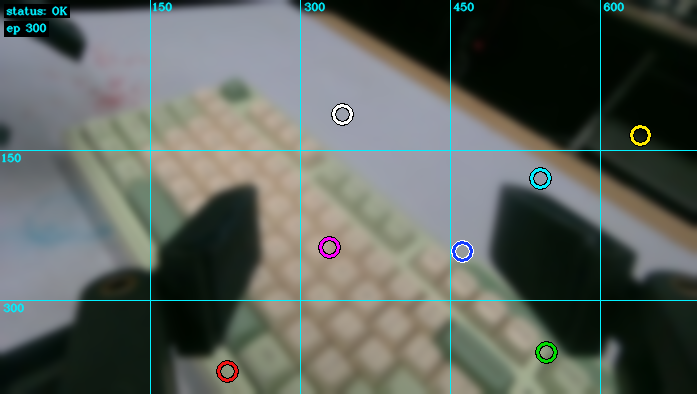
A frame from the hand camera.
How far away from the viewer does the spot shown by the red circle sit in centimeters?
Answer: 15.5 centimetres
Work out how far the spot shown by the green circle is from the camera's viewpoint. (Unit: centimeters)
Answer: 18.5 centimetres
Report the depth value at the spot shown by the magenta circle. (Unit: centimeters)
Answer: 20.0 centimetres
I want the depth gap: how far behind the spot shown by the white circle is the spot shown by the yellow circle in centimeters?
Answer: 95.4 centimetres
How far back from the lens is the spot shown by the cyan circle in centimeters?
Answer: 36.5 centimetres
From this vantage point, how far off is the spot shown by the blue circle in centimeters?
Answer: 26.6 centimetres
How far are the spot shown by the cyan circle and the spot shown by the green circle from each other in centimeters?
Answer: 22.6 centimetres
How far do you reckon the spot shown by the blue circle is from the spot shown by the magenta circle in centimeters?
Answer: 11.7 centimetres
